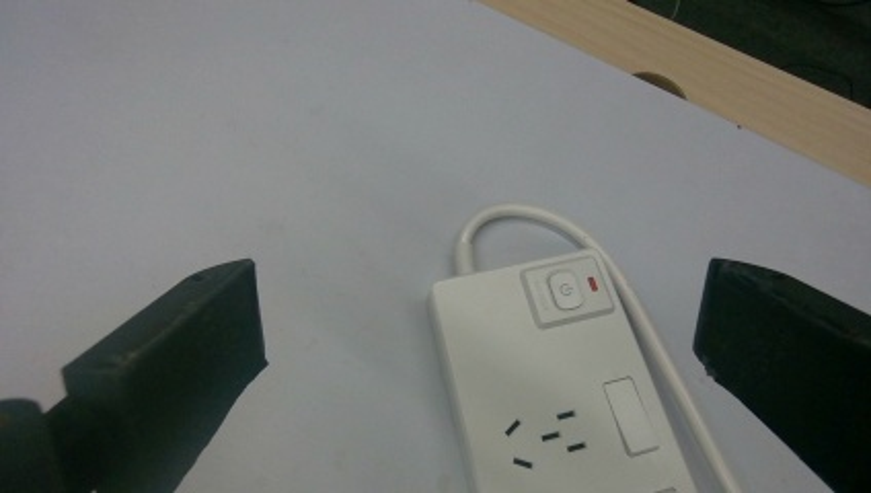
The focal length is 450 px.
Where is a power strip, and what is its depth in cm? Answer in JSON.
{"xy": [561, 415], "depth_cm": 18.5}
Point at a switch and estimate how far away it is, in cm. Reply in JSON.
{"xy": [627, 407], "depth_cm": 18.6}
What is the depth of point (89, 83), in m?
0.279
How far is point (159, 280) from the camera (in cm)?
22.8
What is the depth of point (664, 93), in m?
0.288
